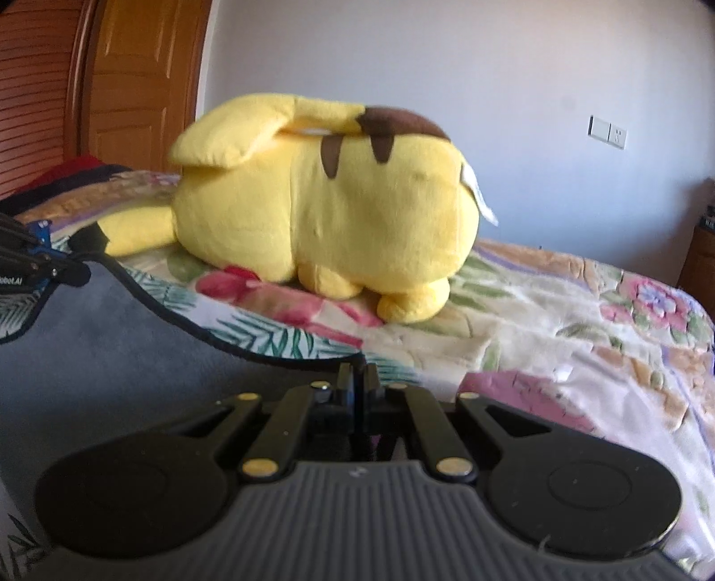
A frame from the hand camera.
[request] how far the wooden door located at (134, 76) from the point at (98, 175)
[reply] 0.855 m
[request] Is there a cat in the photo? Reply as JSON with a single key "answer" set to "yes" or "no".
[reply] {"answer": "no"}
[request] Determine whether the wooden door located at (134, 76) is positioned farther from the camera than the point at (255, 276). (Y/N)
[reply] Y
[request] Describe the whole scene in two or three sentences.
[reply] A big yellow plush toy with brown markings rests on a bed covered in floral bedding, in a room with a plain pale wall and a wooden door. In the foreground are the dark jaws of a gripper, with a grey, black-edged piece of fabric near them. Part of another black device shows at the left edge.
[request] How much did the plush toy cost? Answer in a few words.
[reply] Can't tell from the photo.
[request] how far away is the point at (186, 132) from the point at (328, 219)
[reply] 0.203 m
